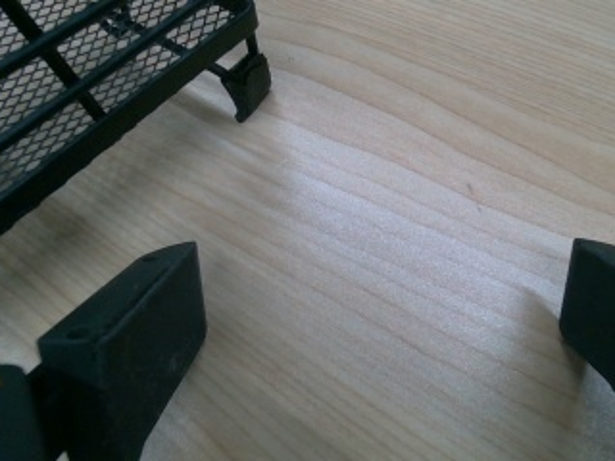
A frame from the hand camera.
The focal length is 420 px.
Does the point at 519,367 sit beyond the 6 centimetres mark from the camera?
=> yes
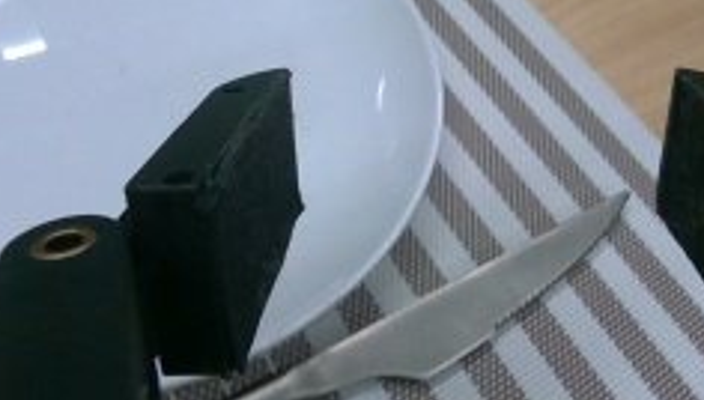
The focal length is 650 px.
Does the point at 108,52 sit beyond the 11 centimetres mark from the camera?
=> yes
